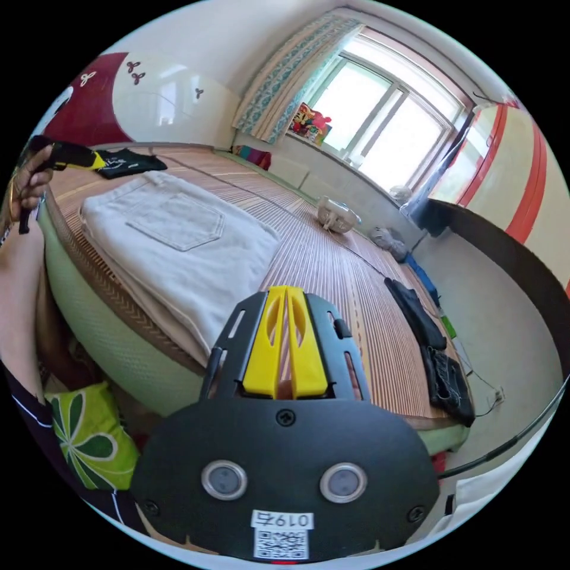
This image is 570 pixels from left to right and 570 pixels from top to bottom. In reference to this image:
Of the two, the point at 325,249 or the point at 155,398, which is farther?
the point at 325,249

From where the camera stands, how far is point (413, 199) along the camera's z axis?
5.129 feet

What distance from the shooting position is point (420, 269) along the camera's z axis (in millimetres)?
1636

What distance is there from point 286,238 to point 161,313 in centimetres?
54.0

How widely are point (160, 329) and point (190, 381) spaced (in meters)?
0.10

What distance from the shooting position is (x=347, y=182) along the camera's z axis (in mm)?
1839

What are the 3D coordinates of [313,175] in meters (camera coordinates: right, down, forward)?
(0.328, -1.490, 1.855)

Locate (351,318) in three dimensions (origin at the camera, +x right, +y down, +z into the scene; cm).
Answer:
(19.5, 8.6, 48.8)

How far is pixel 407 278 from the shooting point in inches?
53.78

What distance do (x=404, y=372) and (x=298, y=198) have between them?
1.59 meters

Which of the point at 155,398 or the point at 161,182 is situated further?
the point at 161,182

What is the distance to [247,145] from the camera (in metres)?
1.72

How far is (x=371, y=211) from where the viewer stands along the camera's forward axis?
1976 mm

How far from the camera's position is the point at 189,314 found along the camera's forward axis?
0.652ft

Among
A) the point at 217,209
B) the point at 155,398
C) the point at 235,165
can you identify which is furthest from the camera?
the point at 235,165

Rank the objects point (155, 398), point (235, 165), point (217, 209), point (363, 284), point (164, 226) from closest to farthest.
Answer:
1. point (155, 398)
2. point (164, 226)
3. point (217, 209)
4. point (363, 284)
5. point (235, 165)

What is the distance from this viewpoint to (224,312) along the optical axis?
9.36 inches

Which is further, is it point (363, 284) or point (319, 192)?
point (319, 192)

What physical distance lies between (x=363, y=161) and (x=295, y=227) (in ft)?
6.37

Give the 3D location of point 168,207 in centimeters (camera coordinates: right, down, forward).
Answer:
(-29.4, -20.3, 31.6)

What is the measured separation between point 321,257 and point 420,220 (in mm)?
1942

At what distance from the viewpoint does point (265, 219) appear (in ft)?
2.25

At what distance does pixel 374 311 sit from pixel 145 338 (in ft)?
2.24
